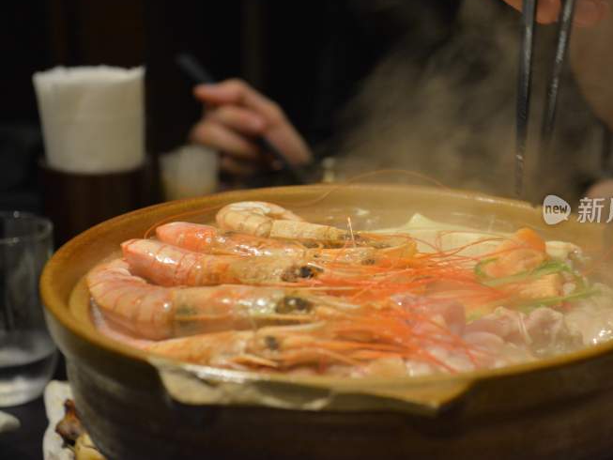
The camera sees the cooked prawn at (280,246) at a depth of 53 centimetres.
From the viewpoint of this photo, the whole shrimp at (316,343) is 44 centimetres away.
The z-distance from the camera to pixel (508,283) is 50 centimetres.
Comparing how far pixel (108,252) and pixel (415,195) are from the camera, the farther is pixel (415,195).
The z-distance from the camera to pixel (591,262) is 54 centimetres.
